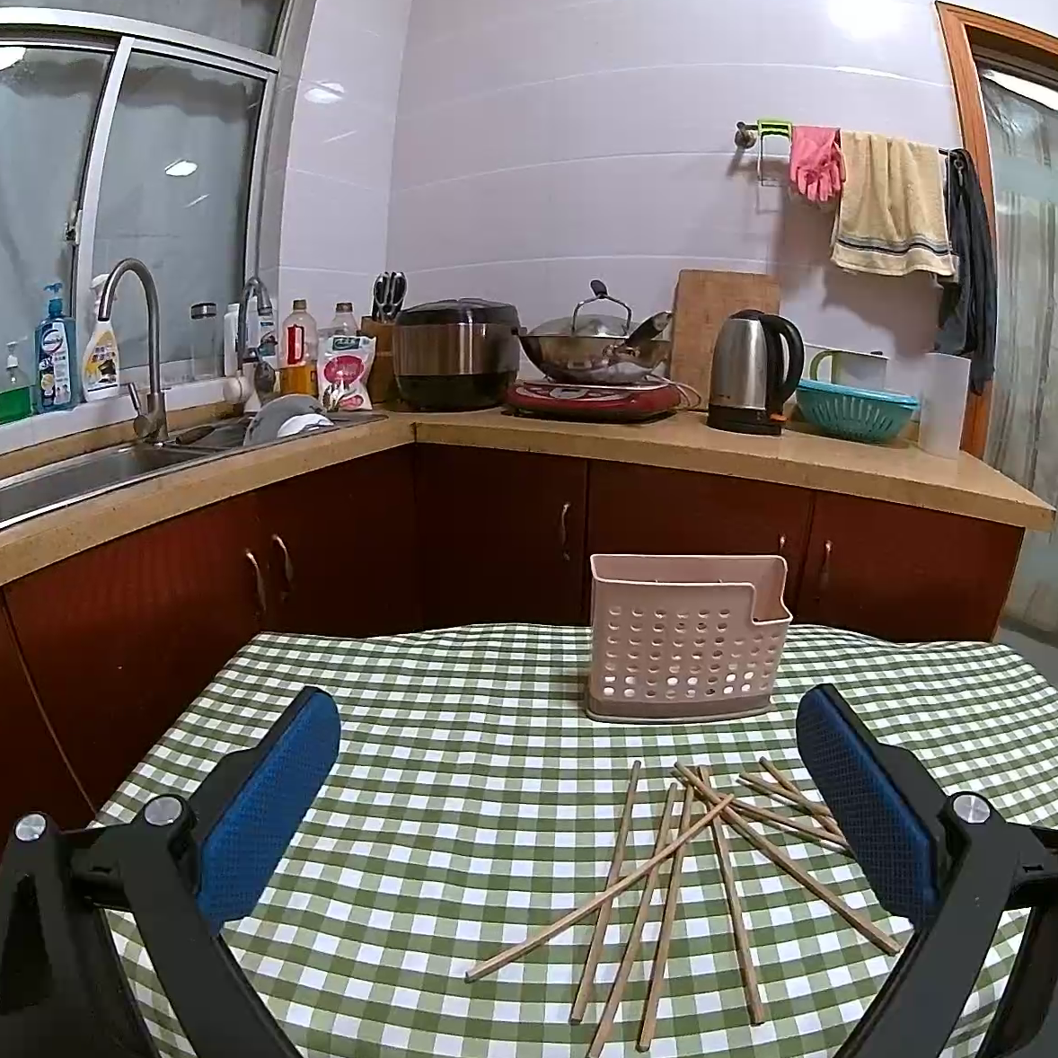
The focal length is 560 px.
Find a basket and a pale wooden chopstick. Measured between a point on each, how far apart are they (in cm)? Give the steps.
Basket: at (692, 632), depth ≈ 46.0 cm
Pale wooden chopstick: at (606, 895), depth ≈ 30.5 cm
Offset across the image ≈ 17.1 cm
Depth offset = 46.0 - 30.5 = 15.5 cm
Straight-line distance = √(offset across the image² + depth offset²) = √(17.1² + 15.5²) = 23.1 cm
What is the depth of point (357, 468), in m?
0.885
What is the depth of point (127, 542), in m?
0.496
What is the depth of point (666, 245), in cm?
124.3
